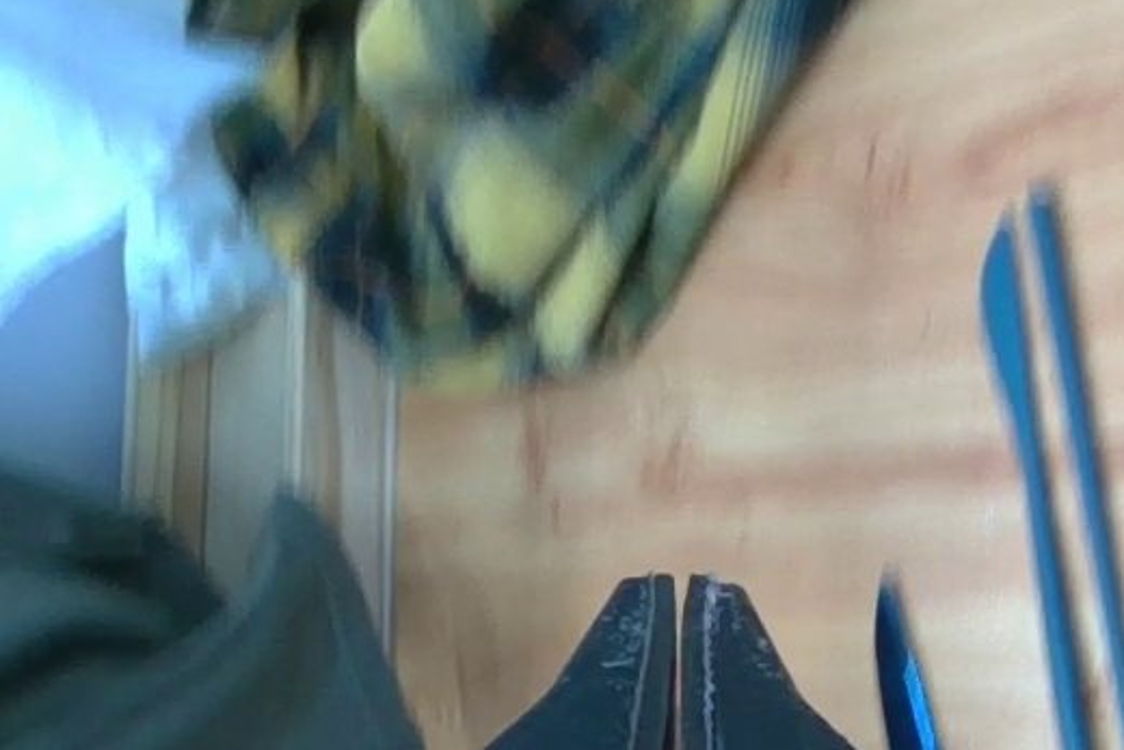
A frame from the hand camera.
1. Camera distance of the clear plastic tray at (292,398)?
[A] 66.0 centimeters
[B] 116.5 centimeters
A
